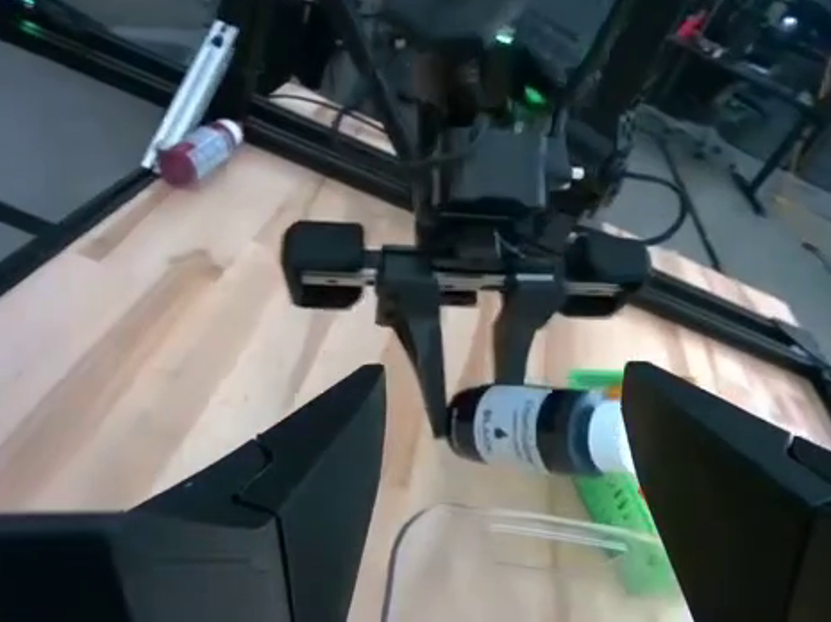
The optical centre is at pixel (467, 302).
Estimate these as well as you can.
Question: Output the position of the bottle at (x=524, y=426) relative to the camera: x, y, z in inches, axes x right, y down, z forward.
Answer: (1.0, 2.2, 9.8)

